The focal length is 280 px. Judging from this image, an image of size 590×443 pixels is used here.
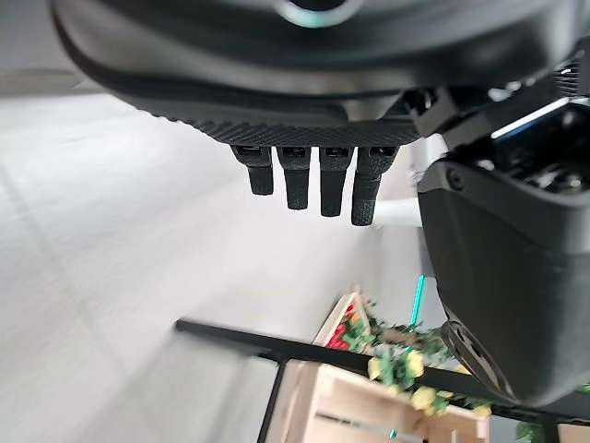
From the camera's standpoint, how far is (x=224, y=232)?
744 mm

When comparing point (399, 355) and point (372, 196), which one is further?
point (399, 355)

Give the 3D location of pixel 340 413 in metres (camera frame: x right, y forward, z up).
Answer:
(0.051, 0.473, -0.308)

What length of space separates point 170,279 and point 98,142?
0.954 feet

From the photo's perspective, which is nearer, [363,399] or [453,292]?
[453,292]

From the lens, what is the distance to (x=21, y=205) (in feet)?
1.331

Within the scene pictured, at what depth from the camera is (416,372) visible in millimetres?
375

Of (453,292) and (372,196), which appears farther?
(372,196)

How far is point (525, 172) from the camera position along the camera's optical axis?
48 mm

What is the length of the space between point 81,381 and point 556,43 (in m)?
0.655

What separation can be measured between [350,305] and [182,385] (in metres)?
0.874

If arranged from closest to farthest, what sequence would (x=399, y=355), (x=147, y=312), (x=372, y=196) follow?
(x=372, y=196) < (x=399, y=355) < (x=147, y=312)

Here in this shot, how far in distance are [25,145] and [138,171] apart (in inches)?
6.60

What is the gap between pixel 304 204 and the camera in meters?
0.166

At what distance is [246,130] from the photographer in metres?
0.077

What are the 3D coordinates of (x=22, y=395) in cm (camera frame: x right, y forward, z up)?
(-42.0, 39.6, -24.1)

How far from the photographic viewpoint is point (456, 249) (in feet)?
0.208

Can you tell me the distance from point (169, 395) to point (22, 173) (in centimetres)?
48.5

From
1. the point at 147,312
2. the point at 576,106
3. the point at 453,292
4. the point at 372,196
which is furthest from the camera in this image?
the point at 147,312

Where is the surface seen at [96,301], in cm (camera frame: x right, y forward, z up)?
(-37.1, 48.5, -12.3)

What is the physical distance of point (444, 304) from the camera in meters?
0.079

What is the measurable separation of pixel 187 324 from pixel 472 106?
674 millimetres

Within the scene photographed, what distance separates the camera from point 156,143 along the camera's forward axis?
1.916 ft
